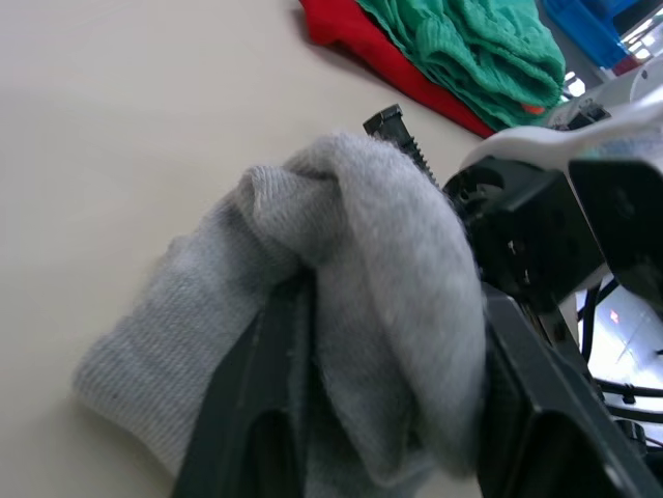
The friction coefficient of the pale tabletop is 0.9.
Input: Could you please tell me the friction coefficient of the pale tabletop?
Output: 0.9
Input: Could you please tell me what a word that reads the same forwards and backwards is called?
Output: A word that reads the same in both directions is called a palindrome.
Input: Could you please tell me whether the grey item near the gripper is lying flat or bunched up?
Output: Bunched up
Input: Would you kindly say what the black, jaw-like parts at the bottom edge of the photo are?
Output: They appear to be the fingers of the gripper.
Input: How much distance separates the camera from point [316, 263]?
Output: 8.4 cm
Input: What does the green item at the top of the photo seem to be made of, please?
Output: It seems to be made of soft, textured fabric.
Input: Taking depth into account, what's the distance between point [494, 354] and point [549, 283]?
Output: 7.3 cm
